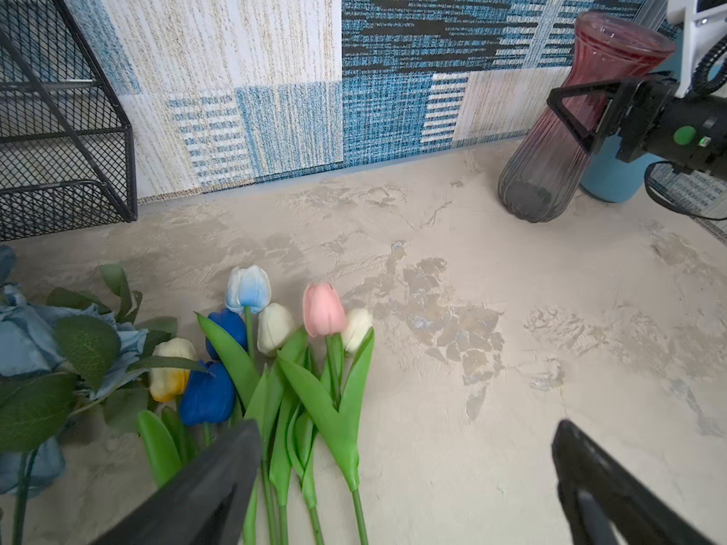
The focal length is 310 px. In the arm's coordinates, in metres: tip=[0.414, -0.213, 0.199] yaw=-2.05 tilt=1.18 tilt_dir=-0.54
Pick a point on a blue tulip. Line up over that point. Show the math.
Blue tulip: at (209, 394)
Spot straight below the gripper: (364, 503)
Error right in the picture ≈ -0.120 m
Error up in the picture ≈ 0.058 m
Picture right, in the arm's axes = (cos(yaw), sin(yaw)) = (cos(-2.05), sin(-2.05)) = (-0.461, -0.887)
Picture up, in the arm's axes = (-sin(yaw), cos(yaw)) = (0.887, -0.461)
Move = error right · picture right + error up · picture up = -0.120 · (-0.461, -0.887) + 0.058 · (0.887, -0.461) = (0.107, 0.080) m
Target = tip + move = (0.414, -0.213) + (0.107, 0.080) = (0.521, -0.133) m
Length of the move = √(0.107² + 0.080²) = 0.134 m
Lined up before moving (within 0.02 m)? 0.134 ≥ 0.02, so no
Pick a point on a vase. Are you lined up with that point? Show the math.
Vase: at (618, 50)
Spot straight below the gripper: (364, 503)
Error right in the picture ≈ 0.209 m
Error up in the picture ≈ 0.315 m
Picture right, in the arm's axes = (cos(yaw), sin(yaw)) = (cos(-2.05), sin(-2.05)) = (-0.461, -0.887)
Picture up, in the arm's axes = (-sin(yaw), cos(yaw)) = (0.887, -0.461)
Move = error right · picture right + error up · picture up = 0.209 · (-0.461, -0.887) + 0.315 · (0.887, -0.461) = (0.183, -0.331) m
Target = tip + move = (0.414, -0.213) + (0.183, -0.331) = (0.597, -0.544) m
Length of the move = √(0.183² + (-0.331)²) = 0.378 m
Lined up (within 0.02 m)? 0.378 ≥ 0.02, so no
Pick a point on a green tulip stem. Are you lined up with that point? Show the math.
Green tulip stem: at (249, 314)
Spot straight below the gripper: (364, 503)
Error right in the picture ≈ -0.114 m
Error up in the picture ≈ 0.124 m
Picture right, in the arm's axes = (cos(yaw), sin(yaw)) = (cos(-2.05), sin(-2.05)) = (-0.461, -0.887)
Picture up, in the arm's axes = (-sin(yaw), cos(yaw)) = (0.887, -0.461)
Move = error right · picture right + error up · picture up = -0.114 · (-0.461, -0.887) + 0.124 · (0.887, -0.461) = (0.163, 0.044) m
Target = tip + move = (0.414, -0.213) + (0.163, 0.044) = (0.577, -0.169) m
Length of the move = √(0.163² + 0.044²) = 0.169 m
Lined up (within 0.02 m)? 0.169 ≥ 0.02, so no
